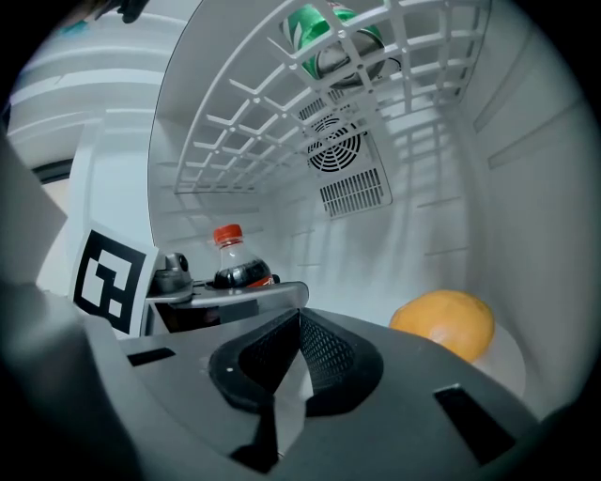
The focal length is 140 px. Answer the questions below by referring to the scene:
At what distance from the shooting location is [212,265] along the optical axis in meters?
0.196

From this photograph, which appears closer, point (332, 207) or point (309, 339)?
point (309, 339)

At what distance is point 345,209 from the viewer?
197mm

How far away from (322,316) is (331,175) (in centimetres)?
18.0

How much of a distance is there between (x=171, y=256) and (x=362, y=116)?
230 mm

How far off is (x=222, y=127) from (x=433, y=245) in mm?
252

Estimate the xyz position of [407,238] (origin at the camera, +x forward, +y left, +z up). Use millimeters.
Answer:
(154, -134, 3)

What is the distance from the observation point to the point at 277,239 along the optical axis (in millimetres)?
288

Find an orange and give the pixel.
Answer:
[443,322]

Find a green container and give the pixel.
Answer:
[312, 22]

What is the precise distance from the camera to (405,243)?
6.16 inches

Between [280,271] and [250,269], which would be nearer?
[250,269]

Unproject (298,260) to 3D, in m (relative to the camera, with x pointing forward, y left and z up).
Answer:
(0.267, 0.005, -0.038)

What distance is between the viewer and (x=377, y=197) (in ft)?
0.546

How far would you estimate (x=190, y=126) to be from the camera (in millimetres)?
171

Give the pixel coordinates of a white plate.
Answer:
(514, 364)

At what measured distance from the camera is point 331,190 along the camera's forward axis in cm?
20.3

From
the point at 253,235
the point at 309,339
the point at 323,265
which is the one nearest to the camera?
the point at 309,339

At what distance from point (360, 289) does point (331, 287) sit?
0.049 meters

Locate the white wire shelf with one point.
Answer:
[282, 123]

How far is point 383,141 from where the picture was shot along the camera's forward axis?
144mm
